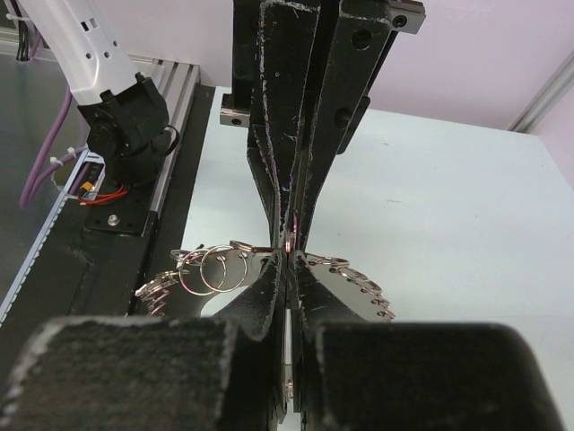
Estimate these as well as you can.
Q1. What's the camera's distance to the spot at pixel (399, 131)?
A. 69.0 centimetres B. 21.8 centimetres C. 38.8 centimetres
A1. A.

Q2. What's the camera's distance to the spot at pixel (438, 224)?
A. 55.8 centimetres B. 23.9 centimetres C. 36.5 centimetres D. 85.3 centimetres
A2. A.

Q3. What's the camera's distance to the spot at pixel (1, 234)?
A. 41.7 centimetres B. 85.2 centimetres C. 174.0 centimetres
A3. A.

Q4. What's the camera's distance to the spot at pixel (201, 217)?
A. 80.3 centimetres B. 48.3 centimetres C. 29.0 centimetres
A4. B.

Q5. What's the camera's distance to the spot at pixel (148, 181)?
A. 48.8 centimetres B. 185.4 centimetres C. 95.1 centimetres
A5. A.

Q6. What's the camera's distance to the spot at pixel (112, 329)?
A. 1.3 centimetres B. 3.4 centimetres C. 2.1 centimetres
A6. B.

